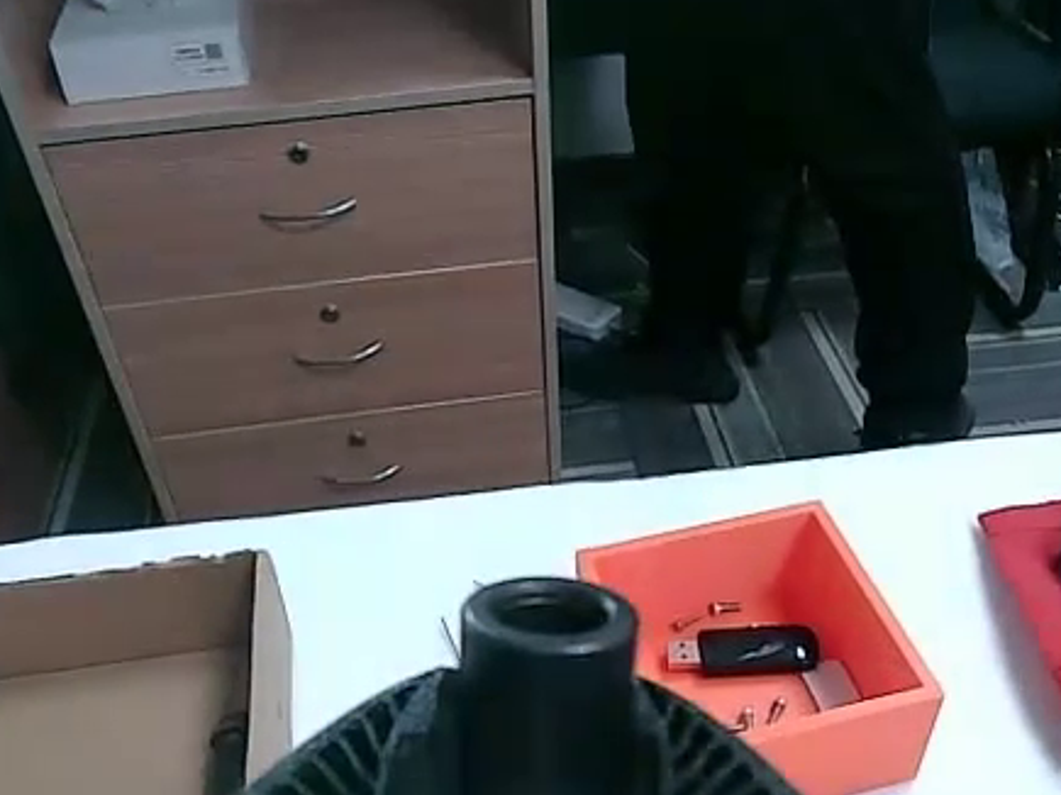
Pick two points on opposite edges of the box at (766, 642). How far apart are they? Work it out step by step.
Real size: about 11.2 cm
Endpoints: (694, 529), (860, 790)
Apparent size = sqrt((860 - 694)^2 + (790 - 529)^2) = 309 px
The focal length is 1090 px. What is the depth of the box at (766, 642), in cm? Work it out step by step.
Depth = focal length * real size / apparent size = 1090 * 11.2 / 309 = 39.5 cm
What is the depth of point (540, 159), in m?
1.10
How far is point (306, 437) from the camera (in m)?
1.29
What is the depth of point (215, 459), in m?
1.29
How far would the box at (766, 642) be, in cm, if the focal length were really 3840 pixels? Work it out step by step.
Depth = focal length * real size / apparent size = 3840 * 11.2 / 309 = 139.2 cm
